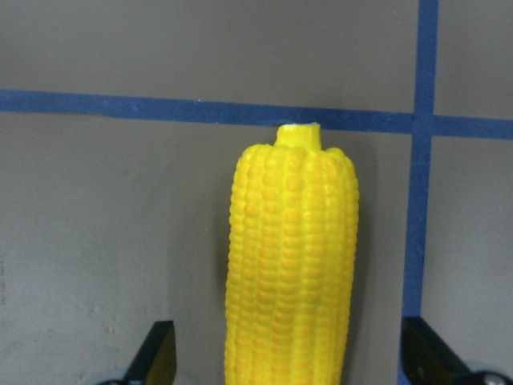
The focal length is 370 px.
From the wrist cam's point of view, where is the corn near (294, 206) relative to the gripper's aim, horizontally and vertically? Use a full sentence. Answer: In the wrist camera view, aligning the jaws with the corn takes a move of 0.001 meters right and 0.056 meters up.
